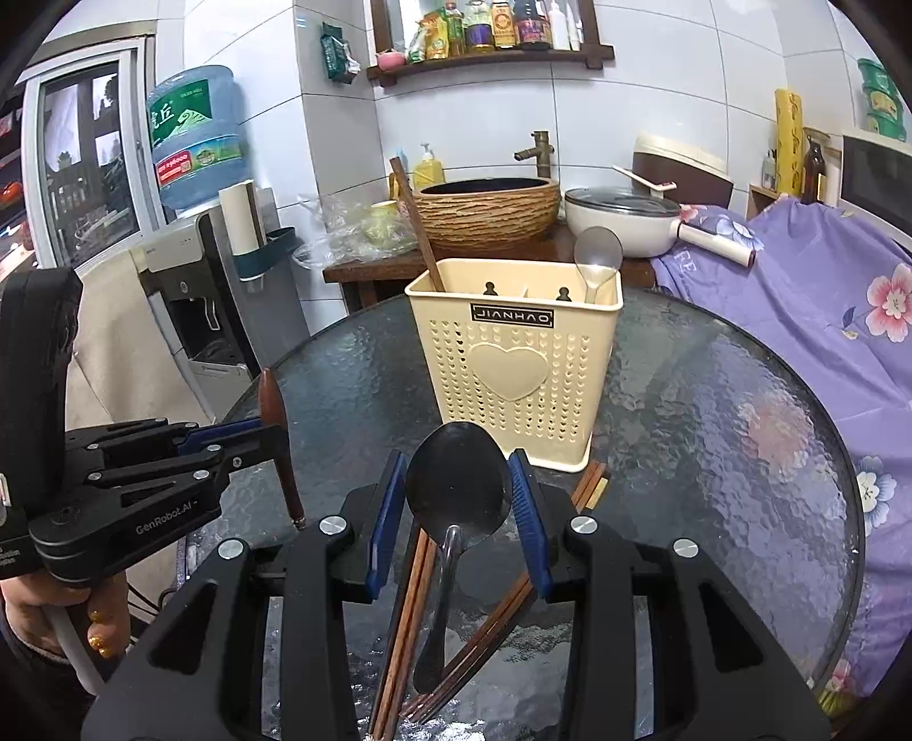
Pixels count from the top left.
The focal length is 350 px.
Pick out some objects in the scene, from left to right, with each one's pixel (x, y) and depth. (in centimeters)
- gray water dispenser: [220, 328], 77.1 cm
- clear plastic bag: [337, 230], 80.8 cm
- yellow soap bottle: [429, 171], 98.4 cm
- woven brown basin: [481, 214], 69.4 cm
- cream plastic utensil basket: [513, 349], 22.6 cm
- brass faucet: [542, 150], 84.9 cm
- silver metal spoon: [598, 255], 22.1 cm
- white pan with lid: [645, 226], 59.2 cm

